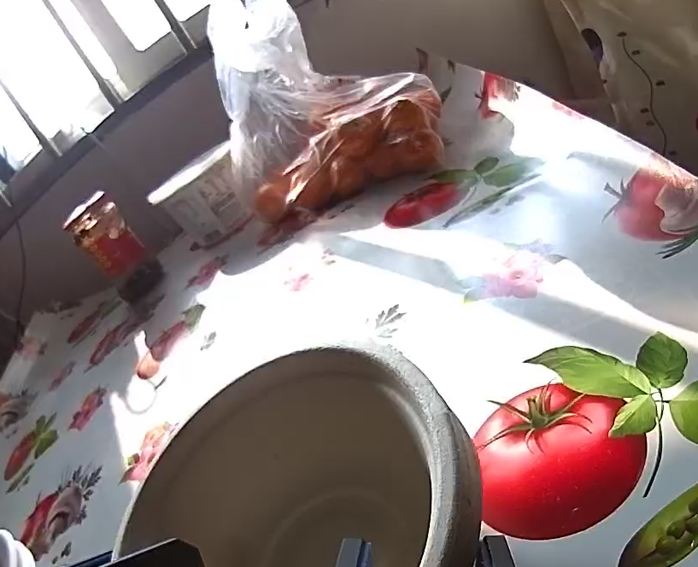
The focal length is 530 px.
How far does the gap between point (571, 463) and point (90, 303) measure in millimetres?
805

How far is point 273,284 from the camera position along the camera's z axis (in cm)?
41.3

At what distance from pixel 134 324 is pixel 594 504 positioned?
20.22 inches

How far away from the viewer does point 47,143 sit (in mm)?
757

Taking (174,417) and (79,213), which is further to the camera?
(79,213)

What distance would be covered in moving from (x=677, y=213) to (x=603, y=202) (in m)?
0.051

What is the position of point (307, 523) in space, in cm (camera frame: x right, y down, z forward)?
(-1.7, 8.6, 17.7)

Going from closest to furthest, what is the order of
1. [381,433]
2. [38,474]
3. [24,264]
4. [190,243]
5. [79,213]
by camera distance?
[381,433] < [38,474] < [79,213] < [190,243] < [24,264]

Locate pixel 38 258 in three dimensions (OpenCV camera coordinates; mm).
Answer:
(-544, -77, 813)

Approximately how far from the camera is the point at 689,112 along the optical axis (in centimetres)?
42.0

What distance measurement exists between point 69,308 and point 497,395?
2.636ft

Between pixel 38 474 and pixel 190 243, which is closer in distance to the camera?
pixel 38 474

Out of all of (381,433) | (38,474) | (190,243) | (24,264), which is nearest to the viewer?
(381,433)

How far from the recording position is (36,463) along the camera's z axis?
1.417ft

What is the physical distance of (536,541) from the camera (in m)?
0.144

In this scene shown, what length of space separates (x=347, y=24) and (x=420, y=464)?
0.689 m

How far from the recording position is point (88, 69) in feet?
2.333

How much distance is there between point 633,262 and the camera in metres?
0.226

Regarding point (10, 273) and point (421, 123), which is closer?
point (421, 123)

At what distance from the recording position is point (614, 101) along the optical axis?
474 millimetres

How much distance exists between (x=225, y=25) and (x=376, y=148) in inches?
6.83

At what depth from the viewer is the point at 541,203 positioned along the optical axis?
1.016 ft

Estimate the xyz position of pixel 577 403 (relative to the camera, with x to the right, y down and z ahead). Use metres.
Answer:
(0.086, 0.043, 0.180)
